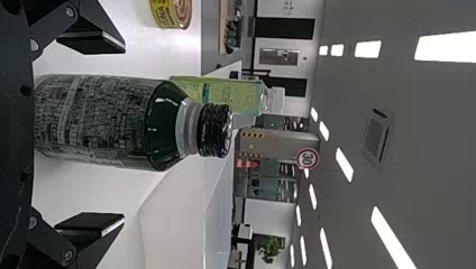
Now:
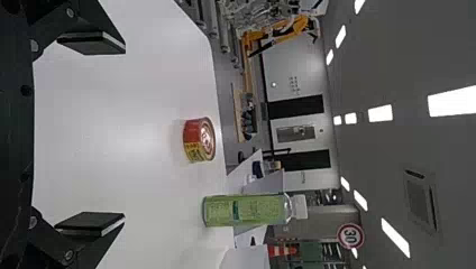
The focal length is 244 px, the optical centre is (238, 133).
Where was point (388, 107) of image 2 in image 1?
[378, 43]
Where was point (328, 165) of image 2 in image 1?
[303, 94]
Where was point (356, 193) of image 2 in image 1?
[322, 124]
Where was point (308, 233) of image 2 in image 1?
[270, 153]
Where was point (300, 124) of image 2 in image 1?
[285, 48]
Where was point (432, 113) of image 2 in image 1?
[417, 56]
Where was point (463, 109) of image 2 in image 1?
[447, 56]
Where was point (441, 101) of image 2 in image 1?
[431, 45]
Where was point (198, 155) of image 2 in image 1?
[167, 15]
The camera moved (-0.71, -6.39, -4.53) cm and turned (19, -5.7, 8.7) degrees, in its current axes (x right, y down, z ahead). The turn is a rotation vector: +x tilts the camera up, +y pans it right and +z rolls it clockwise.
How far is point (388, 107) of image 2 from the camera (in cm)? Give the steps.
Same point in image 1: (378, 43)
Lens distortion: small
With the camera's turn undone = (378, 43) rotated by (-19, 5.7, -8.7) degrees = (390, 104)
Shift in y = 104 - 107 = -3 px, too small to triangulate
Depth by eye ~ 440.1 cm
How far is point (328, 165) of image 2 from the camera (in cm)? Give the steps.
Same point in image 1: (303, 94)
Lens distortion: small
With the camera's turn undone = (303, 94) rotated by (-19, 5.7, -8.7) degrees = (329, 164)
Shift in x = 329 - 328 = 1 px, too small to triangulate
Depth by eye ~ 1035.5 cm
